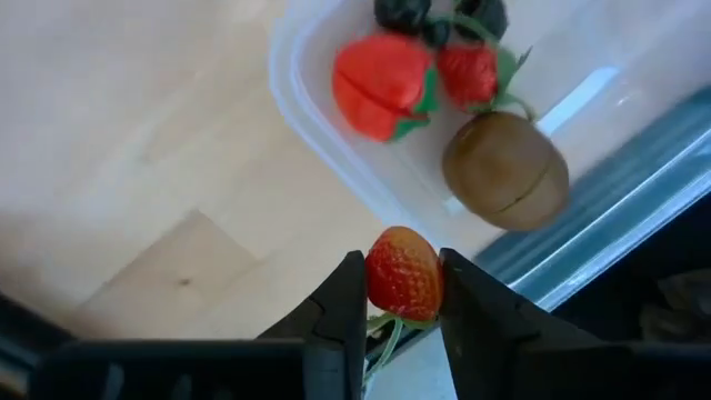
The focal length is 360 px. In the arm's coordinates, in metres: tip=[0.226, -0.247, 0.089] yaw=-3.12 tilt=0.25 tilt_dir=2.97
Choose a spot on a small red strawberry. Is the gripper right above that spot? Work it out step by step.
Small red strawberry: at (402, 272)
Going straight down, the gripper lands at: (333, 171)
Offset right in the image ≈ -0.003 m
Offset up in the image ≈ 0.009 m, ignoring height (the point only appears below the landing spot because of the viewpoint)
Image right, in the arm's axes = (cos(yaw), sin(yaw)) = (cos(-3.12), sin(-3.12)) = (-1.000, -0.022)
Image up, in the arm's axes = (-sin(yaw), cos(yaw)) = (0.022, -1.000)
Move = offset right × image right + offset up × image up = -0.003 × (-1.000, -0.022) + 0.009 × (0.022, -1.000) = (0.003, -0.009) m
Goal = tip + move = (0.226, -0.247) + (0.003, -0.009) = (0.229, -0.256) m
Distance to move = √(0.003² + (-0.009)²) = 0.009 m
Lined up (within 0.02 m)? 0.009 < 0.02, so yes
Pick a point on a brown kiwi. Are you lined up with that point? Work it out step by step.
Brown kiwi: at (506, 168)
Going straight down, the gripper lands at: (333, 171)
Offset right in the image ≈ 0.073 m
Offset up in the image ≈ 0.010 m
Image right, in the arm's axes = (cos(yaw), sin(yaw)) = (cos(-3.12), sin(-3.12)) = (-1.000, -0.022)
Image up, in the arm's axes = (-sin(yaw), cos(yaw)) = (0.022, -1.000)
Move = offset right × image right + offset up × image up = 0.073 × (-1.000, -0.022) + 0.010 × (0.022, -1.000) = (-0.073, -0.012) m
Goal = tip + move = (0.226, -0.247) + (-0.073, -0.012) = (0.153, -0.259) m
Distance to move = √((-0.073)² + (-0.012)²) = 0.074 m
Lined up (within 0.02 m)? 0.074 ≥ 0.02, so no
